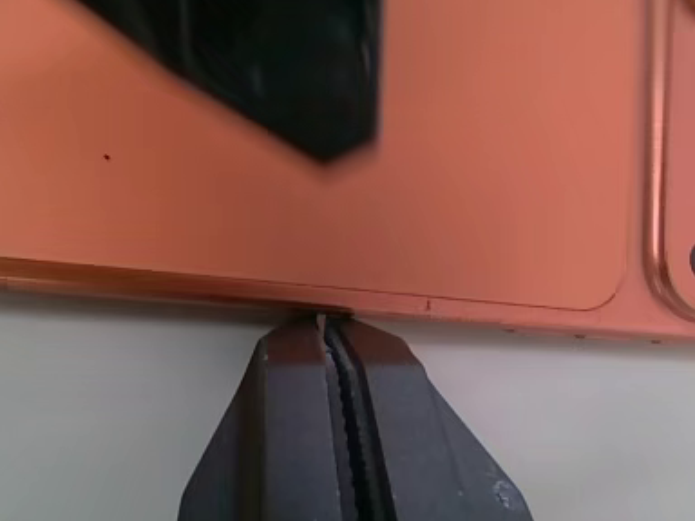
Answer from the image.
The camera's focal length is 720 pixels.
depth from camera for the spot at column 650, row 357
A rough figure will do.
About 0.13m.
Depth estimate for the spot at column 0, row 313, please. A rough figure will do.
The depth is 0.09m.
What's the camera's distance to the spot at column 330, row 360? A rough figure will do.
About 0.08m.
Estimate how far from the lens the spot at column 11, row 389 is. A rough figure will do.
Its depth is about 0.09m.
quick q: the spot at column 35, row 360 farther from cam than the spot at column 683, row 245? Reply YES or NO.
NO
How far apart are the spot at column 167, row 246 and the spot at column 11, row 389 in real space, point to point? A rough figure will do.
Straight line: 0.03m.
